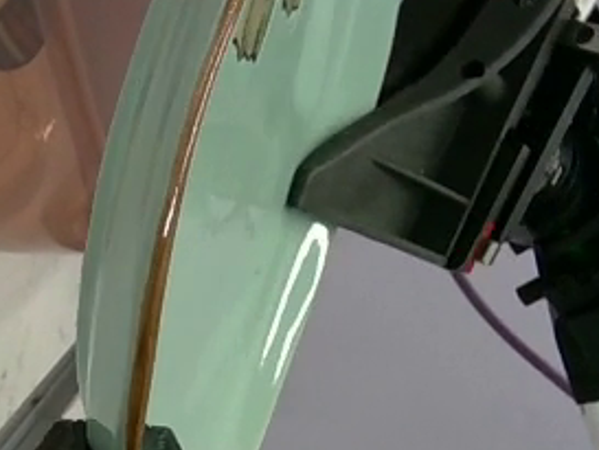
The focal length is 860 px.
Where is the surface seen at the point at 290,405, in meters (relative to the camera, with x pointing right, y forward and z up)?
(-0.009, 0.882, -0.186)

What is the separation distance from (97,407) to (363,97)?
17.0 cm

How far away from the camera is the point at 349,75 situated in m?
0.26

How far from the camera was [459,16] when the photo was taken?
317 mm

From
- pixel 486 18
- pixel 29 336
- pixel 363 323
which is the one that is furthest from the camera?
pixel 363 323

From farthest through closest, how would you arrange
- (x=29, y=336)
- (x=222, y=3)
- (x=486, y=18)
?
(x=29, y=336), (x=486, y=18), (x=222, y=3)

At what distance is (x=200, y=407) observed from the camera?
19.2 cm

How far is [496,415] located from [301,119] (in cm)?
68.4

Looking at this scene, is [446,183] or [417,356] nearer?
[446,183]

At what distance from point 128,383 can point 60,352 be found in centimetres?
56.5

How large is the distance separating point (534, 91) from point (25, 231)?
0.27 meters

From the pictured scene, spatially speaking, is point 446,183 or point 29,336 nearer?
point 446,183

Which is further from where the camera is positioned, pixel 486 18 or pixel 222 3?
pixel 486 18

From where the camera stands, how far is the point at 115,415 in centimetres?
12.8

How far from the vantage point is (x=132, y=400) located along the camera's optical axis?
0.13 meters

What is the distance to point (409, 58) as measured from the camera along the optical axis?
1.010ft

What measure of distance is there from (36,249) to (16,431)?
169mm

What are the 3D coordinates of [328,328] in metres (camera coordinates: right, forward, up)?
(0.026, 0.848, -0.101)

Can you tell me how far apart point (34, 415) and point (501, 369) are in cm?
45.6

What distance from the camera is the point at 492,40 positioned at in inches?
11.87

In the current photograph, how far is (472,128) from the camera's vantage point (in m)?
0.31

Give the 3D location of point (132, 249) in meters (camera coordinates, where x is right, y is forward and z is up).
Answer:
(-0.025, 0.126, -0.004)

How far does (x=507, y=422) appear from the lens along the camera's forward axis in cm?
86.6
